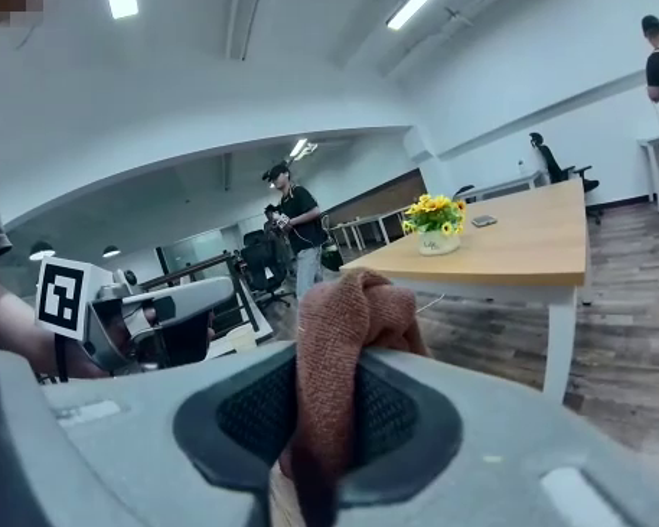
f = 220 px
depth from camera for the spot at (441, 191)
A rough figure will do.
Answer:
Approximately 3.5 m
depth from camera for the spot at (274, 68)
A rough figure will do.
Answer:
Approximately 2.1 m
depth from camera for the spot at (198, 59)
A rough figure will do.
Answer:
Approximately 1.7 m
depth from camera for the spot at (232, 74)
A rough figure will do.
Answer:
Approximately 1.9 m
